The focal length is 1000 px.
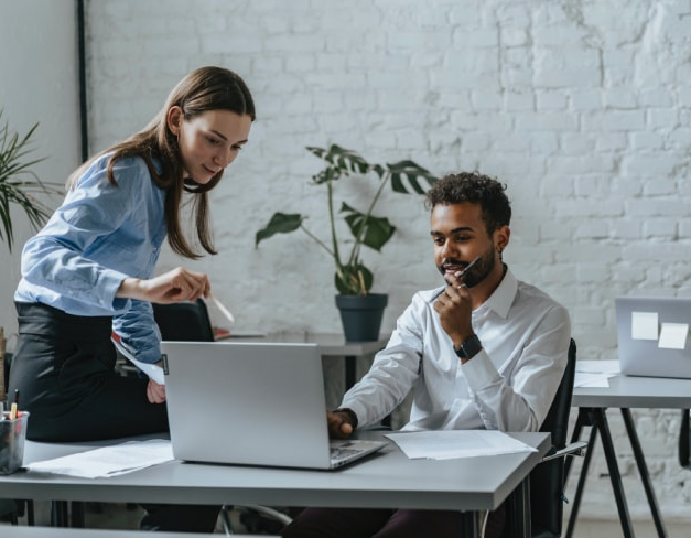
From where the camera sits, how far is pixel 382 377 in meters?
2.30

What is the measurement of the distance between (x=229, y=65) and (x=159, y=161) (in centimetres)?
248

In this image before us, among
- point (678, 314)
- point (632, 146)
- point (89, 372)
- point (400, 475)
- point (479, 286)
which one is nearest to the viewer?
point (400, 475)

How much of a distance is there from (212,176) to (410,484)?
3.19 feet

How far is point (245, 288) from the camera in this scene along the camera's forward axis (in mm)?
4499

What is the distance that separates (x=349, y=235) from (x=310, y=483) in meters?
2.90

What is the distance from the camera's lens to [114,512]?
166 inches

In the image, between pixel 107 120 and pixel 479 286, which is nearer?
pixel 479 286

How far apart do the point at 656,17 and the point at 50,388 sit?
314 cm

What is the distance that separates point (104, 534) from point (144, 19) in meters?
3.64

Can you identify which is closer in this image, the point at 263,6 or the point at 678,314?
the point at 678,314

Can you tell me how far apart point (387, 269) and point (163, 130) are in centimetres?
232

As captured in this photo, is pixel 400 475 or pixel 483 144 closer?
pixel 400 475

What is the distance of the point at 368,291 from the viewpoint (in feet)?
13.6

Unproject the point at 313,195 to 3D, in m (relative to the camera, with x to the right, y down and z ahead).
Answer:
(-0.14, -0.33, 4.43)

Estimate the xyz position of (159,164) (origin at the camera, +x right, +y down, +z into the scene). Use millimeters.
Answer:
(-395, -221, 2114)

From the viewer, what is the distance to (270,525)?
3.95m

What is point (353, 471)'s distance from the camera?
64.1 inches

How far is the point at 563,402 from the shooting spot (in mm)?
2207

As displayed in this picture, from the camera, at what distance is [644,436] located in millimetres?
4164

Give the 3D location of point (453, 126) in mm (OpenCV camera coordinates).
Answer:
(464, -613, 4286)

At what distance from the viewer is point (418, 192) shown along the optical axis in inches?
157

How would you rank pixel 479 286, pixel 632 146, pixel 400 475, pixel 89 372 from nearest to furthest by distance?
pixel 400 475, pixel 89 372, pixel 479 286, pixel 632 146
